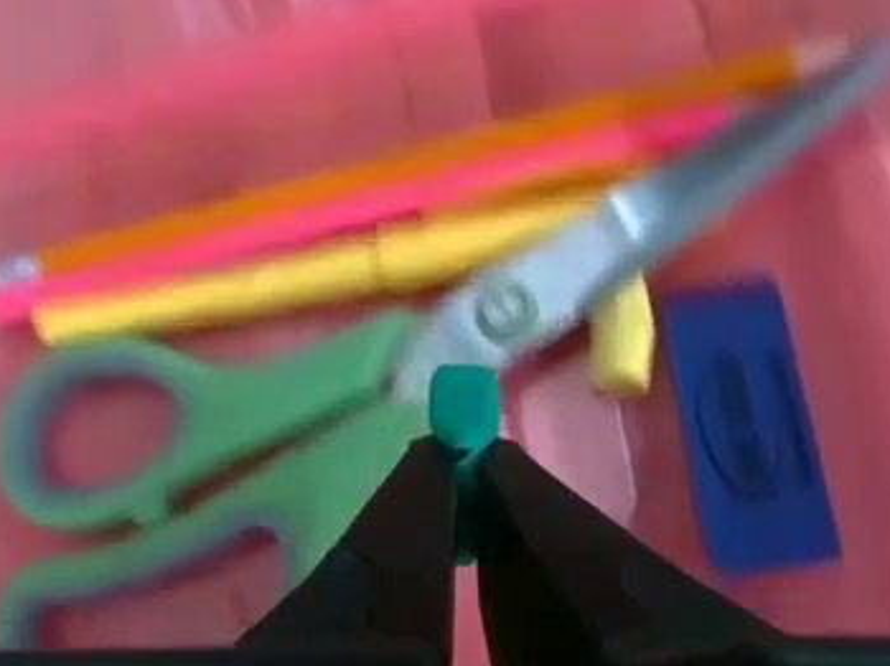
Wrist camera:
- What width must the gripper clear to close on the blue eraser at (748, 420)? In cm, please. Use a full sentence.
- The physical width of the blue eraser at (748, 420) comes out to 1.9 centimetres.
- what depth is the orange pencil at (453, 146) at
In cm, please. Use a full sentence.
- Looking through the camera, the orange pencil at (453, 146) is about 16.3 centimetres away.
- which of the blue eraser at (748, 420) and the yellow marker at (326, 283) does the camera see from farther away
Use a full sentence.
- Between the blue eraser at (748, 420) and the yellow marker at (326, 283), the object deeper in the scene is the yellow marker.
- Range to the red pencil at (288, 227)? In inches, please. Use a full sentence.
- Relative to the camera, the red pencil at (288, 227) sits at a depth of 6.5 inches.
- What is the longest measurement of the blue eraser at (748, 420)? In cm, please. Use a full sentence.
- In the real world, the longest dimension of the blue eraser at (748, 420) is about 4.8 centimetres.
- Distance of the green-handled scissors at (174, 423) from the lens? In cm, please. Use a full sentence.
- In camera coordinates, the green-handled scissors at (174, 423) has a depth of 16.7 centimetres.
